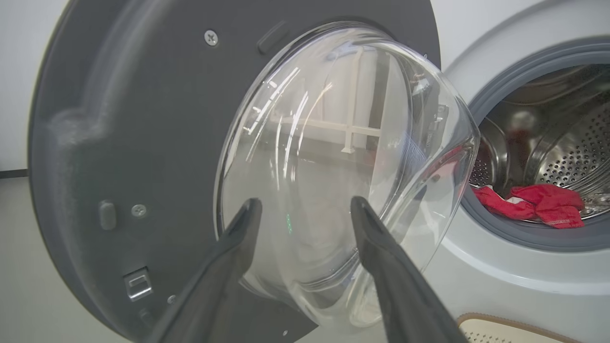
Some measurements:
Q: What's the distance to the spot at pixel (498, 193) from the camera position? A rough figure will do. Tell me briefly.
A: Maybe 0.47 m.
Q: What is the true 3D distance from the spot at pixel (104, 67) to the spot at pixel (539, 21)? A rough figure will do. Tell me briefly.
A: 0.49 m
Q: Can you tell how far the spot at pixel (530, 287) is from the camera? A rough figure will do. Tell me briefly.
A: 0.44 m.
Q: What's the distance to the spot at pixel (107, 289) from the camera position? A rough figure will do. Tell me briefly.
A: About 0.11 m from the camera.
Q: Let me know the depth of the spot at pixel (539, 21). A rough figure will do. Tell me briefly.
A: Approximately 0.30 m.
Q: Give the depth of the spot at pixel (549, 294) relative to the camera. A rough figure will do. Tell me briefly.
A: 0.42 m from the camera.
Q: What's the distance between the spot at pixel (187, 152) and the spot at pixel (107, 289)? A rough figure will do. Answer in a sentence.
A: They're about 0.08 m apart.
Q: For this image, determine the depth of the spot at pixel (187, 152). A rough figure will do. Answer in a sentence.
A: That's 0.12 m.
